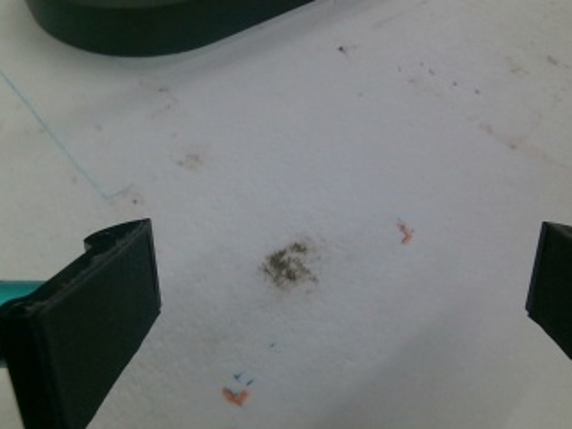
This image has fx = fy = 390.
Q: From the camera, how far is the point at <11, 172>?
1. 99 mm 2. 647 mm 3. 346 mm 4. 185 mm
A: 4
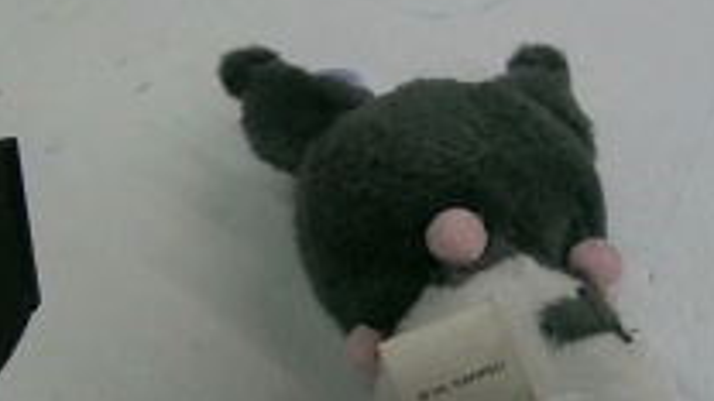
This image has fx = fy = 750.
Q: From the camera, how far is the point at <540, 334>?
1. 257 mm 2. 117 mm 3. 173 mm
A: 2
